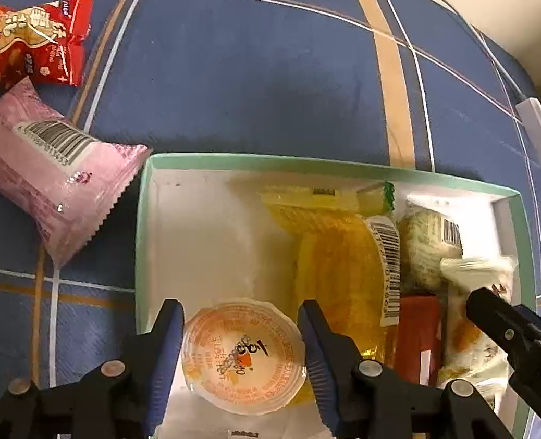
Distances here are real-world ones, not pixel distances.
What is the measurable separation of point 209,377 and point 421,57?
312 mm

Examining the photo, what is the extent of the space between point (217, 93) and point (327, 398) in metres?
0.164

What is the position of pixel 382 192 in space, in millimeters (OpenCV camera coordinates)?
(65, -15, 178)

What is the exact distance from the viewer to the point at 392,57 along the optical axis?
23.8cm

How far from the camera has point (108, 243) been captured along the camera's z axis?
13.9cm

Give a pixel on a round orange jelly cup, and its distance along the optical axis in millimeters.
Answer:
(243,356), 102 millimeters

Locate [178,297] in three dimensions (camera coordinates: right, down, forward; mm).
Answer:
(-42, 36, 141)

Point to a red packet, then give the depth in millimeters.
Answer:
(26, 44), 119 millimeters

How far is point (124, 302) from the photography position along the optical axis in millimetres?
136

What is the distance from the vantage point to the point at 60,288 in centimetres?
12.7

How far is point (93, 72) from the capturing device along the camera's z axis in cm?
15.5

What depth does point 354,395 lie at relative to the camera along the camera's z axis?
0.071 meters

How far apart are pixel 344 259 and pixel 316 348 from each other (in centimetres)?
4.6

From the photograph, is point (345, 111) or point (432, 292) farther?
point (345, 111)

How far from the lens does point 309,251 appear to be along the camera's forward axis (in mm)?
137

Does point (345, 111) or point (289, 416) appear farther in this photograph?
point (345, 111)

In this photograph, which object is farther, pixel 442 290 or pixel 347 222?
pixel 442 290

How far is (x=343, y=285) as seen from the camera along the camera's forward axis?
0.125m

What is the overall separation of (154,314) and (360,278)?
0.299 ft
